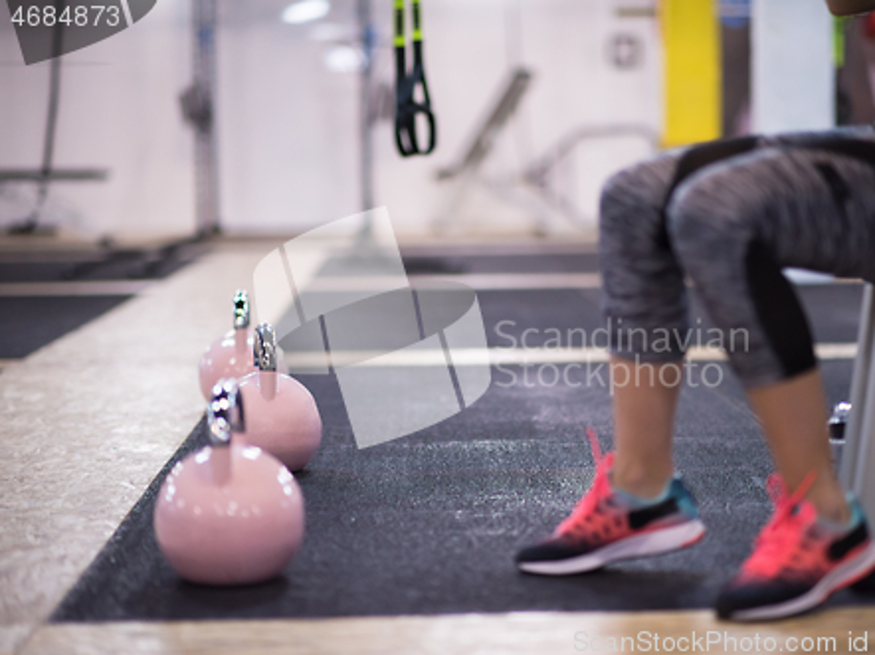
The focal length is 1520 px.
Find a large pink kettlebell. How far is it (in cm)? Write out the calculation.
Position in the image: (228, 505)
Opposite edges: (226, 380), (230, 584)
Size in the image = sqrt((230 - 226)**2 + (584 - 380)**2) = 204 px
Physical size ~ 27.6 cm
Depth = focal length * physical size / size in the image = 1520 * 27.6 / 204 = 205.6 cm
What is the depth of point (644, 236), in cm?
204.2
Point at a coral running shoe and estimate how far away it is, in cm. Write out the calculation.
Position in the image: (614, 527)
Opposite edges: (517, 555), (695, 507)
Size in the image = sqrt((695 - 517)**2 + (555 - 507)**2) = 184 px
Physical size ~ 25.5 cm
Depth = focal length * physical size / size in the image = 1520 * 25.5 / 184 = 210.7 cm
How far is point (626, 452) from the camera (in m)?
2.09
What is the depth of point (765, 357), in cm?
191.0
